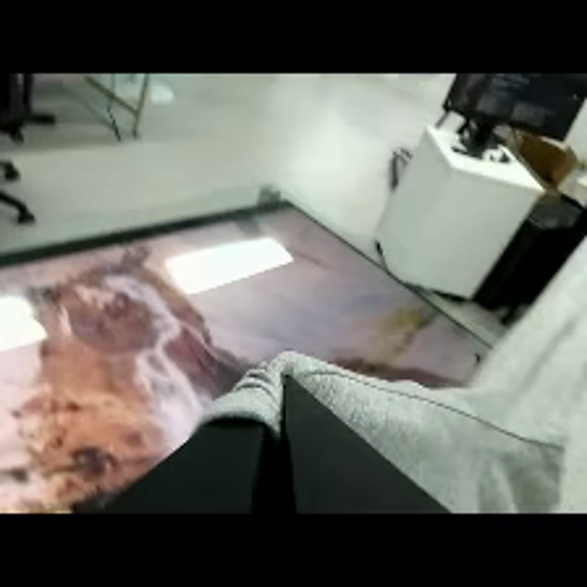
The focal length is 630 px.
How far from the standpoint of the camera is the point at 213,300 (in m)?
1.090

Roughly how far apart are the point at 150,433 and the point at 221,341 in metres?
0.234

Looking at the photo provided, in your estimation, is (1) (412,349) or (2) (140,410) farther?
(1) (412,349)

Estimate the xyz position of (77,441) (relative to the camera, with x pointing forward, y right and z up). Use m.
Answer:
(0.770, -0.240, -0.169)

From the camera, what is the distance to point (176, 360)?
3.087 feet

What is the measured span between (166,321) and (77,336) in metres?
0.147

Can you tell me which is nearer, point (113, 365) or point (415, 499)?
point (415, 499)

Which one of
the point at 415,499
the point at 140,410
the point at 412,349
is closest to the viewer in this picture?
the point at 415,499

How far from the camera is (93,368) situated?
0.876 meters

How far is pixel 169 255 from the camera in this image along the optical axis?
1155 mm

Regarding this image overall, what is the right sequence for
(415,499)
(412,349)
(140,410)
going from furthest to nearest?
(412,349)
(140,410)
(415,499)

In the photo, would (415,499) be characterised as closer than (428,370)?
Yes

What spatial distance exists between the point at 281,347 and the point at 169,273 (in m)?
0.241

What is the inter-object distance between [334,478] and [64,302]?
2.981 ft

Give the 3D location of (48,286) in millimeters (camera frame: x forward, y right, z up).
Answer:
(983, -352, 26)

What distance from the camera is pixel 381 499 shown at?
110 millimetres

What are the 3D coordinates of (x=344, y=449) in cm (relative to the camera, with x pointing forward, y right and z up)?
(13.0, 1.5, -3.0)

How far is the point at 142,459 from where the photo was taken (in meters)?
0.780

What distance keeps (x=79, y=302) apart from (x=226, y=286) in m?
0.267

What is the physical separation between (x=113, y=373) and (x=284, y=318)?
0.342 meters

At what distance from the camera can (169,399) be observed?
0.874 meters

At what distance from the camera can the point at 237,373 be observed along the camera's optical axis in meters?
0.964

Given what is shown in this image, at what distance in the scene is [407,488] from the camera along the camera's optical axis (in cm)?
11.5
